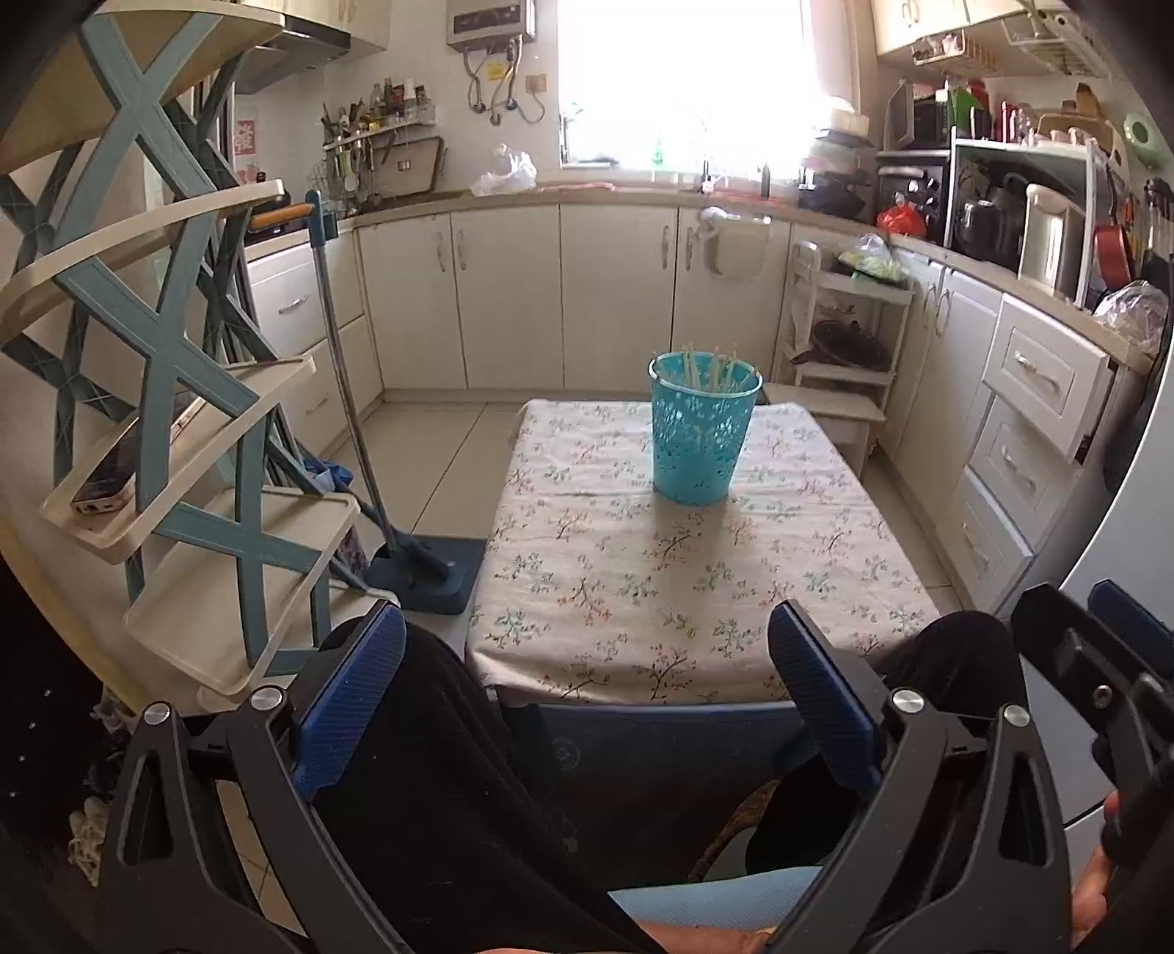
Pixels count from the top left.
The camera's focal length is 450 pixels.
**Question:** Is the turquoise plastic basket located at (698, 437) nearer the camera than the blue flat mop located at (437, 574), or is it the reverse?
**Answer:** the turquoise plastic basket

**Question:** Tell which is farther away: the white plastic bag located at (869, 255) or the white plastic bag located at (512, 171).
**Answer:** the white plastic bag located at (512, 171)

